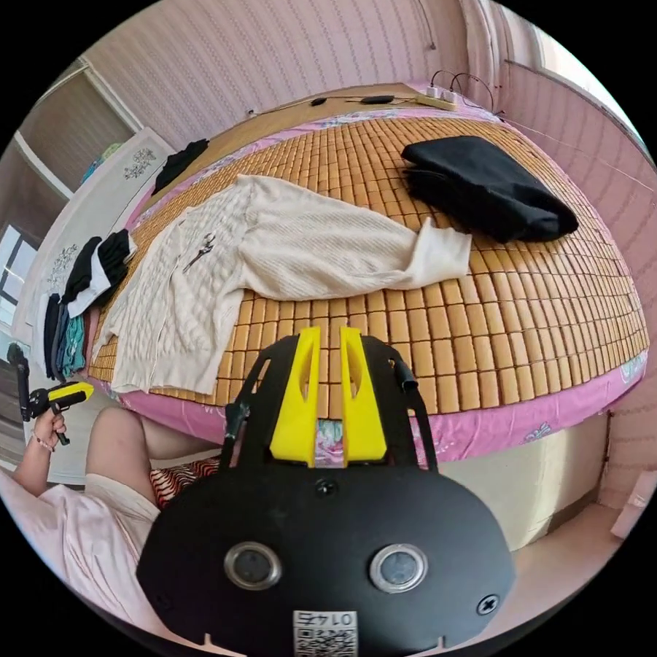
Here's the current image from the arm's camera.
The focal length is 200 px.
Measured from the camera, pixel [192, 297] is 0.333 m away.
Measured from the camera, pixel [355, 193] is 0.323 m away.
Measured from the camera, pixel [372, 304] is 0.243 m away.
